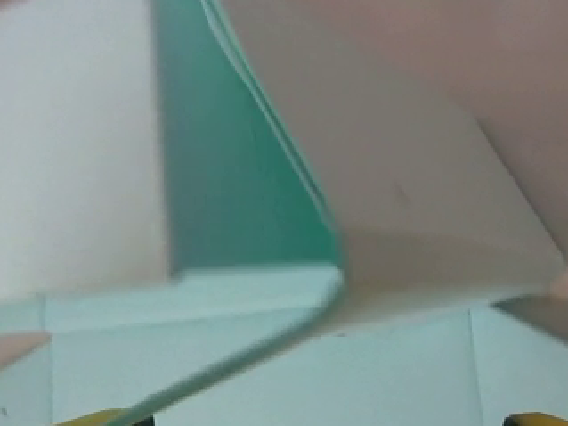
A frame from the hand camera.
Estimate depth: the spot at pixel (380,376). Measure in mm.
Approximately 167 millimetres
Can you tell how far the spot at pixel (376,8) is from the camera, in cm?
Approximately 18 centimetres
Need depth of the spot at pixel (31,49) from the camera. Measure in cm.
Approximately 9 centimetres
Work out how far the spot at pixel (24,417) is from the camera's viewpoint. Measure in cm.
Approximately 23 centimetres
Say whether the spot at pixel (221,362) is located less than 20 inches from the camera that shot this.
Yep
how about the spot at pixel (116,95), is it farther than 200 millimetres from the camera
Nope
